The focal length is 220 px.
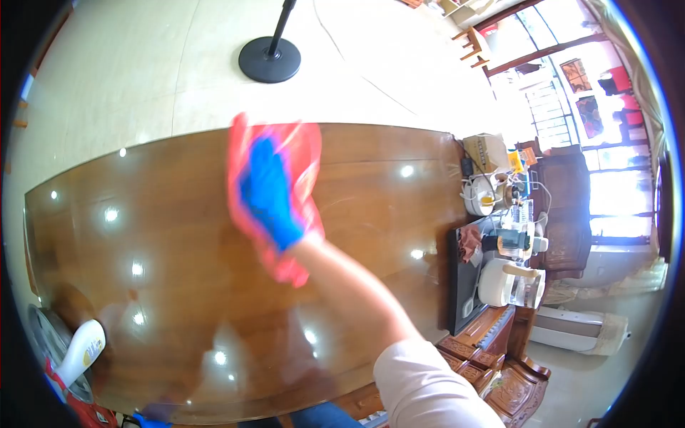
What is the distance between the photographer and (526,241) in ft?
1.701

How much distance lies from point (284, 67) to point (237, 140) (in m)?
0.800

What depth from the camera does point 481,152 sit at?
580 millimetres

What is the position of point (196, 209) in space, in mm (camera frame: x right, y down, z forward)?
(-256, 0, 340)

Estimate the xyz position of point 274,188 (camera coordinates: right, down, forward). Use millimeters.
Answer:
(-110, -35, 366)

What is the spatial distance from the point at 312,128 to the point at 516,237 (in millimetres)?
729

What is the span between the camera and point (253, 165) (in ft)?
1.167

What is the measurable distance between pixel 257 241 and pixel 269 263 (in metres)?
0.046

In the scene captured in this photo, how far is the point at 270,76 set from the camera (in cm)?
87.4

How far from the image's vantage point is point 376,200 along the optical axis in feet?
1.536

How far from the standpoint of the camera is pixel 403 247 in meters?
0.521

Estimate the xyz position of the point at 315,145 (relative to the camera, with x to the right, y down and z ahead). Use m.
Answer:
(-0.043, -0.120, 0.406)

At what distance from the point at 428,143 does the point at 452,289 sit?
1.424 feet

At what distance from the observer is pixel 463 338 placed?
43.24 inches

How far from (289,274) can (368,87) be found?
2.535ft

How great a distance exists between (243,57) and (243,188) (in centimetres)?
89.7

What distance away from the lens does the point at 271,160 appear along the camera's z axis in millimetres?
373

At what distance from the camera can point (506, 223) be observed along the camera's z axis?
725 millimetres
